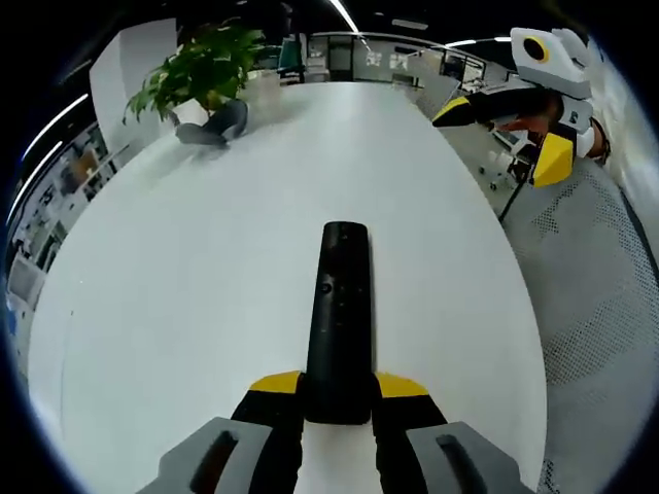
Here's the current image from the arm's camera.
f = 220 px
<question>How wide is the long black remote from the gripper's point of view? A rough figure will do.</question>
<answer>about 4 cm</answer>
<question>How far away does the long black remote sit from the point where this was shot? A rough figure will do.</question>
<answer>about 10 cm</answer>
